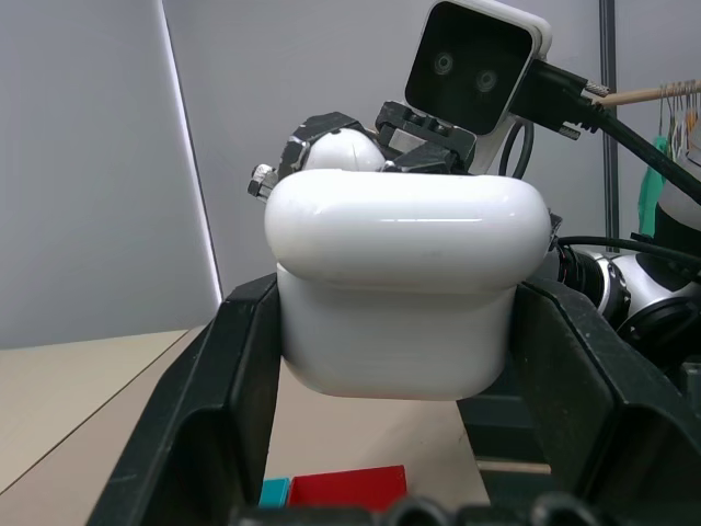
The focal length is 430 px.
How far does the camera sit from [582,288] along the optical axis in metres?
0.271

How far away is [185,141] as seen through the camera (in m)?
1.366

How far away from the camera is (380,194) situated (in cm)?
7.5

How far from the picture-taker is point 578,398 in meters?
0.066

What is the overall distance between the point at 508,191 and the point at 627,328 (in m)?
0.251

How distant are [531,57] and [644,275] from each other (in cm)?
18.9

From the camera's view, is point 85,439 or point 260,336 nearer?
point 260,336

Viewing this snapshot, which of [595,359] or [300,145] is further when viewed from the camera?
[300,145]

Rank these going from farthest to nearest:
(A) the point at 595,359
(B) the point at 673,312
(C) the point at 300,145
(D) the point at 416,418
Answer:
(D) the point at 416,418
(B) the point at 673,312
(C) the point at 300,145
(A) the point at 595,359

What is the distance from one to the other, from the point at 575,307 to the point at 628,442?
0.075ft

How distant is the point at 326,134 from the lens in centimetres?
14.6

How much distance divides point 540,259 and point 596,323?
14mm

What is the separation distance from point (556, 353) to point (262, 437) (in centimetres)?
5.3

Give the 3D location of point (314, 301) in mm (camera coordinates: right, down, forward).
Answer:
(-7, 7, 85)

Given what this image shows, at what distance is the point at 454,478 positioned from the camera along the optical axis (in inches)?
11.16

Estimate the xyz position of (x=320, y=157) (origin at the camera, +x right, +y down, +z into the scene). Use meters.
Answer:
(-0.010, -0.034, 0.138)

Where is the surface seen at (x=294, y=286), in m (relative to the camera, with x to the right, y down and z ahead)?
(-0.011, 0.004, 0.086)

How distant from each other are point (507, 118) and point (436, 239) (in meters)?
0.121

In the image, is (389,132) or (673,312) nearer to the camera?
(389,132)

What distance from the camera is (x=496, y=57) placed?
15.9 centimetres

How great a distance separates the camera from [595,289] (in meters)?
0.272

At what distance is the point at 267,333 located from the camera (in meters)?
0.082

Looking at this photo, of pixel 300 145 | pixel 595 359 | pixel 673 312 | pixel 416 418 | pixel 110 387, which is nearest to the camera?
pixel 595 359
